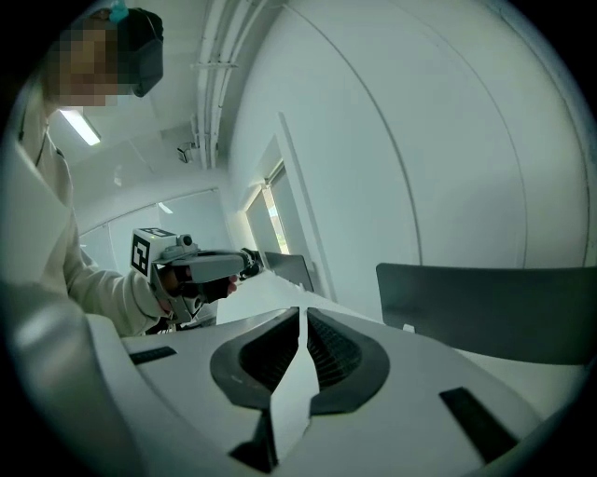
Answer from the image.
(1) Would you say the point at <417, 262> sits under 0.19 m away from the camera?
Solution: No
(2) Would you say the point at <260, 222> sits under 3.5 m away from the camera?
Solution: Yes
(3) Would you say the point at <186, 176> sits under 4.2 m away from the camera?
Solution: Yes
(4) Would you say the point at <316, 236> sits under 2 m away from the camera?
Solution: Yes
